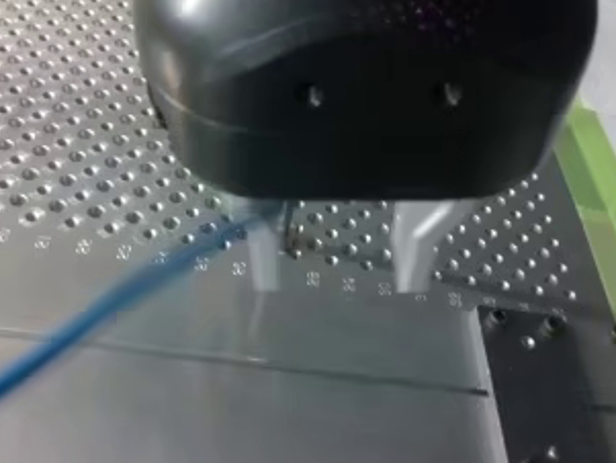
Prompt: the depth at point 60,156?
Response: around 0.356 meters

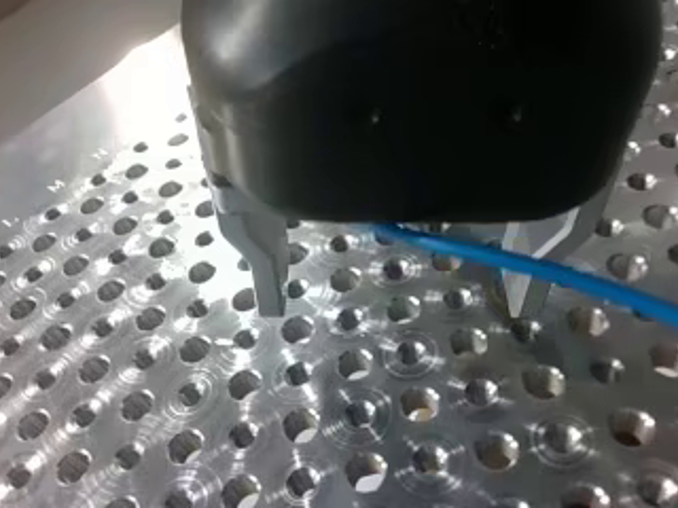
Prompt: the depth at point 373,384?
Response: around 0.154 meters

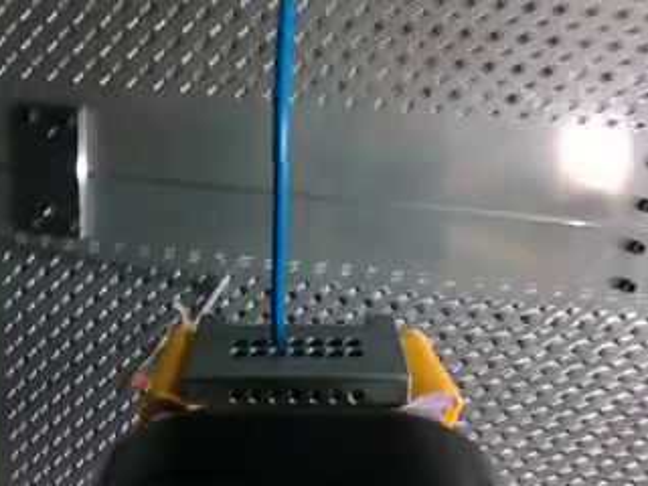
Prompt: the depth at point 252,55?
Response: around 0.437 meters

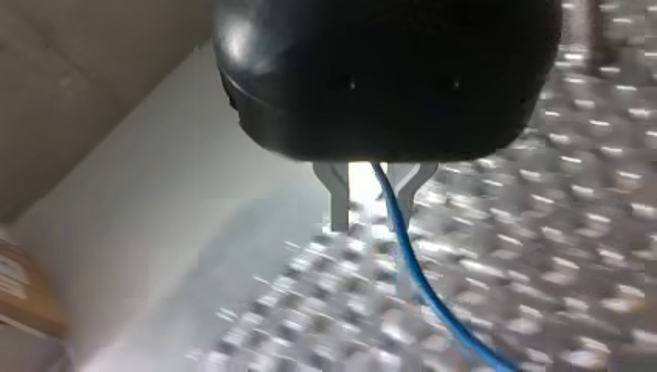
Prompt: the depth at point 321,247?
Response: around 0.207 meters

